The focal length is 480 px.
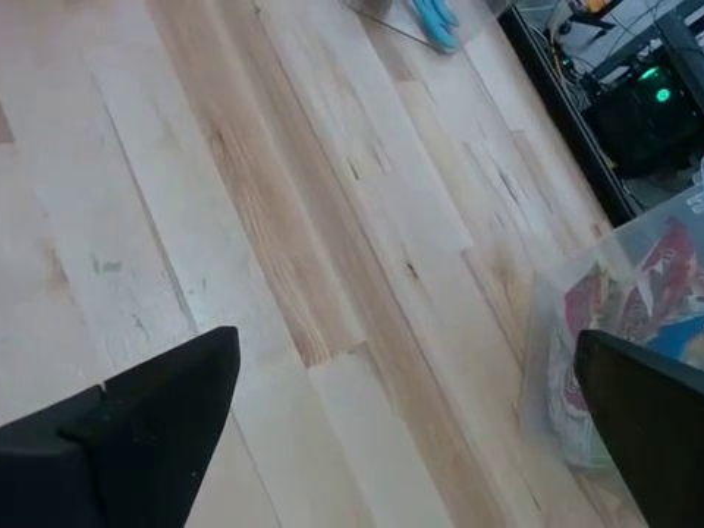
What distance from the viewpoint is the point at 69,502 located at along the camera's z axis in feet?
0.185

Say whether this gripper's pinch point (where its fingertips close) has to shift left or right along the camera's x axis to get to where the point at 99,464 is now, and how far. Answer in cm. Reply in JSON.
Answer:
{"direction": "left", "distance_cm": 4.6}

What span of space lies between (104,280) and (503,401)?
25.2 centimetres

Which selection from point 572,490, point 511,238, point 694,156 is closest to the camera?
point 572,490

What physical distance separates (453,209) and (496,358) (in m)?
0.117

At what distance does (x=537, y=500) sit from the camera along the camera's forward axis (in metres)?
0.301

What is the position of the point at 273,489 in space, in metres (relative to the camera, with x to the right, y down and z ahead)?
(-0.036, 0.104, 0.220)

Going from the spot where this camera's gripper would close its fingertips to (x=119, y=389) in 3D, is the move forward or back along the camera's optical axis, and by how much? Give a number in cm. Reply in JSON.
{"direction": "back", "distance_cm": 3.5}

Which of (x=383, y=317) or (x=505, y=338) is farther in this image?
(x=505, y=338)

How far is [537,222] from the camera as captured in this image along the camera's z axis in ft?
1.398

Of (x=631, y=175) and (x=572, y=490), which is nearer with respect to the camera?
(x=572, y=490)

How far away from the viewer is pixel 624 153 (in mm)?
2645

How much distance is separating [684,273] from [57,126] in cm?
33.6

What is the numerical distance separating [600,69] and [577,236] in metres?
2.954

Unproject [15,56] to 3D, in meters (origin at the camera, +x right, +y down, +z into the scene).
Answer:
(-0.161, -0.100, 0.233)

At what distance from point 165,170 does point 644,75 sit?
2.991 metres

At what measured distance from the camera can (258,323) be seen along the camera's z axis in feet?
0.811

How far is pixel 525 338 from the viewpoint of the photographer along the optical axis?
35.7 cm

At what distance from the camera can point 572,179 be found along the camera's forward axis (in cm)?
49.5

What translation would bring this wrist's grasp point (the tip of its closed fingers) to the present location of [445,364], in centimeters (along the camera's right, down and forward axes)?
(4.6, 4.5, 19.5)

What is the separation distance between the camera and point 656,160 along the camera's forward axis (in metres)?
2.583

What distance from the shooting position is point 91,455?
2.35 inches

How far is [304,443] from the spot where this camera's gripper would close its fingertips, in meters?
0.149

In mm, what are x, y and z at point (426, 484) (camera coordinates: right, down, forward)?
(41, 123, 263)

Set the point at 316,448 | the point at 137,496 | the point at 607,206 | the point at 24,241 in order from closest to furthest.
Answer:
1. the point at 137,496
2. the point at 24,241
3. the point at 316,448
4. the point at 607,206

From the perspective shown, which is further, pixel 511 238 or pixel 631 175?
pixel 631 175

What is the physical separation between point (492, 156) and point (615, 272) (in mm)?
161
